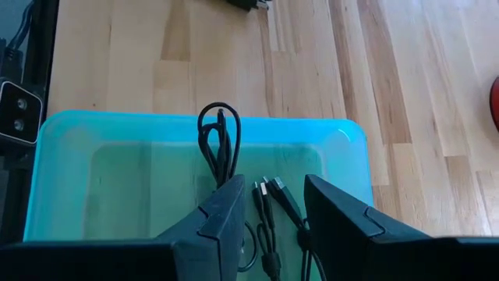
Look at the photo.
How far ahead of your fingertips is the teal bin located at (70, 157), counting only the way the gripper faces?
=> The teal bin located at (70, 157) is 9.5 cm ahead.
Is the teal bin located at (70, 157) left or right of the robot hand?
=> Easy: left.
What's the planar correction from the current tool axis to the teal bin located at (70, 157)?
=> In the gripper frame, pointing the fingers straight at the teal bin located at (70, 157) calls for a shift of 16.5 cm left and 3.1 cm down.
